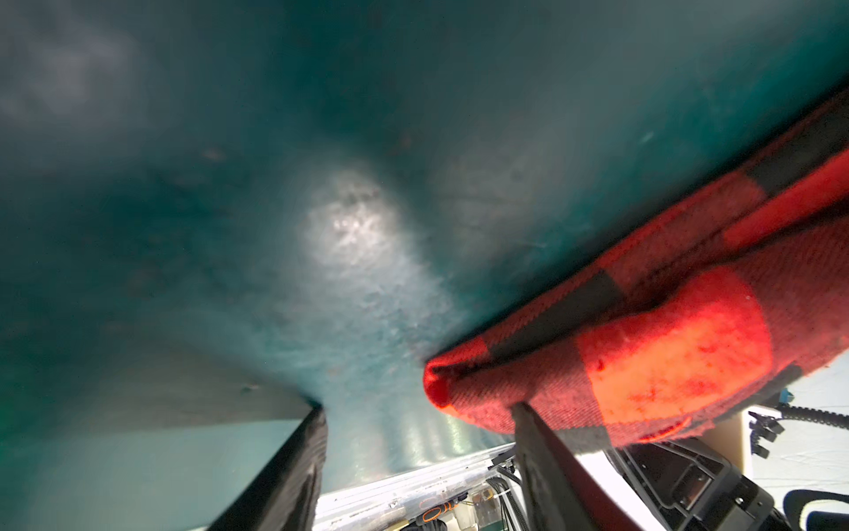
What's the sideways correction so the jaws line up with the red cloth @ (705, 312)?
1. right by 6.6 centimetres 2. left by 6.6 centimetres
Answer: 1
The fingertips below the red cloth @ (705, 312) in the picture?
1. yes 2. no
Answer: 1
